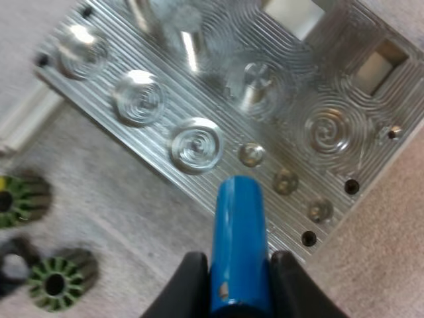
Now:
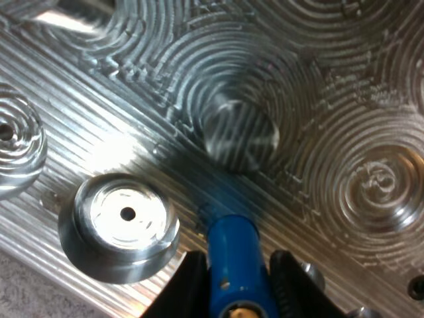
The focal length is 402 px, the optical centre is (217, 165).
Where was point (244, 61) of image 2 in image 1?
[258, 68]
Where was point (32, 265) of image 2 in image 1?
[150, 164]
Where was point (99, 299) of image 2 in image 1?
[180, 186]
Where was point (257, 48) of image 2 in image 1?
[264, 63]
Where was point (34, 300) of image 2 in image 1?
[128, 225]
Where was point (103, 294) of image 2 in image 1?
[183, 183]
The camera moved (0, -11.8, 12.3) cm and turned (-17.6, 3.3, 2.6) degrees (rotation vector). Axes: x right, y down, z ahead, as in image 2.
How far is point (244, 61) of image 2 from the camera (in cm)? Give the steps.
Match in image 1: (258, 68)
Lens distortion: small
Corrected for the turn = (258, 68) rotated by (17.6, -3.3, -2.6) degrees = (230, -79)
Disparity in y = -79 - 61 = -140 px
Pixels from centre = -79 - 165 = -244 px
Depth = (focal length · move down - pixels from centre · move ahead) / disparity = (402 · (-11.8) - (-244) · 12.3) / (-140) = (-4743.6 - (-3001.2)) / (-140) = -1742.4 / (-140) = 12.4 cm
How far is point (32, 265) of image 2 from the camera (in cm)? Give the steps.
Match in image 1: (150, 164)
Lens distortion: small
Corrected for the turn = (150, 164) rotated by (17.6, -3.3, -2.6) degrees = (119, 39)
Disparity in y = 39 - 265 = -226 px
Pixels from centre = 39 - 165 = -126 px
Depth = (focal length · move down - pixels from centre · move ahead) / disparity = (402 · (-11.8) - (-126) · 12.3) / (-226) = (-4743.6 - (-1549.8)) / (-226) = -3193.8 / (-226) = 14.1 cm
